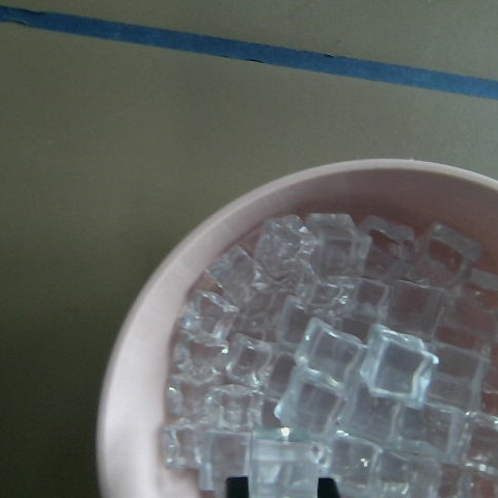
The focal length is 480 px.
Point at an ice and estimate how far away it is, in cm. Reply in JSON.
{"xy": [397, 367], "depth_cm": 20.3}
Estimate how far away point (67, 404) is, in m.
0.267
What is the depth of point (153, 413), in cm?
20.7
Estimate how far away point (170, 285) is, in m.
0.179
